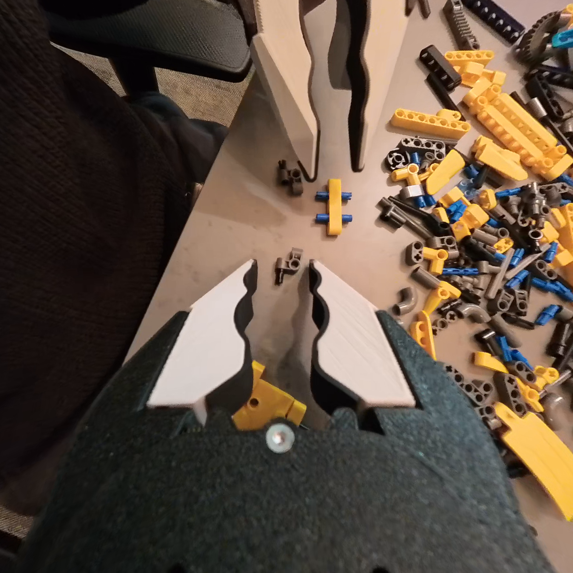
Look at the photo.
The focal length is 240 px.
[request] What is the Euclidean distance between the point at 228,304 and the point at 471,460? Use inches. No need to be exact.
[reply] 3 inches
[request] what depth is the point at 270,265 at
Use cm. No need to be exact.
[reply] 16 centimetres
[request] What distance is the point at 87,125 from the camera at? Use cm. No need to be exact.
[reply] 18 centimetres
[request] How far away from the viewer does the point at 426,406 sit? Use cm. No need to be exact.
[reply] 6 centimetres
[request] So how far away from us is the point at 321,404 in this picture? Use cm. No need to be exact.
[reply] 8 centimetres
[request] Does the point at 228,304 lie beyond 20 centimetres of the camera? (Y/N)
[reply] N
